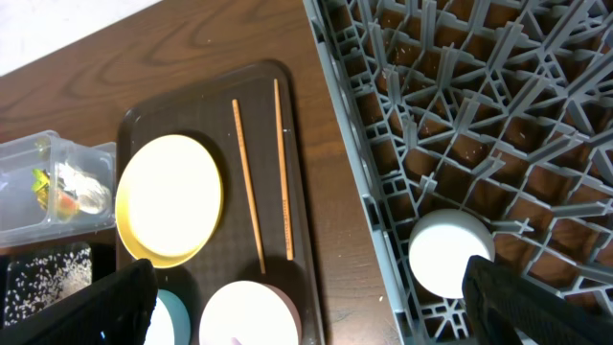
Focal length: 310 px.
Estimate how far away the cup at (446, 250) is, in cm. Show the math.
Real span ≈ 6.8 cm
Edges: (420, 283), (474, 218)
Span in the image = √((474 − 420)² + (283 − 218)²) = 85 px
Depth = focal length × real span / span in the image = 310 × 6.8 / 85 = 24.8 cm
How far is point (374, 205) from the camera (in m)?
0.274
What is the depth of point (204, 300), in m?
0.408
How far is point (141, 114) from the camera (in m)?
0.498
